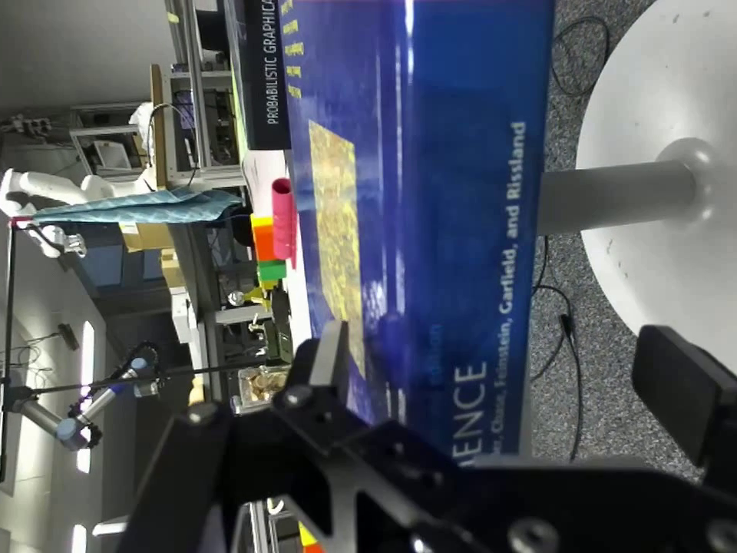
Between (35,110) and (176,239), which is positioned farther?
(35,110)

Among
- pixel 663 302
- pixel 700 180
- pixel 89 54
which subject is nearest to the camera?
pixel 700 180

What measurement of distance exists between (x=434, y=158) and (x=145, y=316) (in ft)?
18.393

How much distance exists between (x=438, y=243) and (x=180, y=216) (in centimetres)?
198.7

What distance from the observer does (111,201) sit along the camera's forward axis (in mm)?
1913

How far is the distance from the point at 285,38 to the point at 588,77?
1.130 meters

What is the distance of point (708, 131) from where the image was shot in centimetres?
87.1

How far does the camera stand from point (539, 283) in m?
1.507

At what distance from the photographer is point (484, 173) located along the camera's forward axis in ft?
0.368

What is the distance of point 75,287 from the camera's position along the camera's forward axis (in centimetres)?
491.7

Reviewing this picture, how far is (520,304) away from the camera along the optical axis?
126 millimetres

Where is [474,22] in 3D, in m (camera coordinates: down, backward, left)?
(-0.049, -0.100, -0.020)

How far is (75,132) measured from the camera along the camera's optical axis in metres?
4.544

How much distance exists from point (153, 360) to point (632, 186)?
3.342 meters

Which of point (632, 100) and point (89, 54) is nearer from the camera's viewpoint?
point (632, 100)

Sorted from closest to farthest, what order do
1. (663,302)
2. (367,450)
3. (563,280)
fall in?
(367,450) → (663,302) → (563,280)

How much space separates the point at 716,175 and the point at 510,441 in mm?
933

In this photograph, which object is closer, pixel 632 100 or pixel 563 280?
pixel 632 100

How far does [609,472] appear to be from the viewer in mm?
87

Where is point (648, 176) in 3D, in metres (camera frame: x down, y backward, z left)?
(-0.163, -0.840, -0.457)

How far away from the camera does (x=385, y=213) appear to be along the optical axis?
0.122 meters

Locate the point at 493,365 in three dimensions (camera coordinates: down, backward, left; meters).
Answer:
(0.022, -0.131, -0.031)

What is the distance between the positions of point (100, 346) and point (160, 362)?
192.2cm
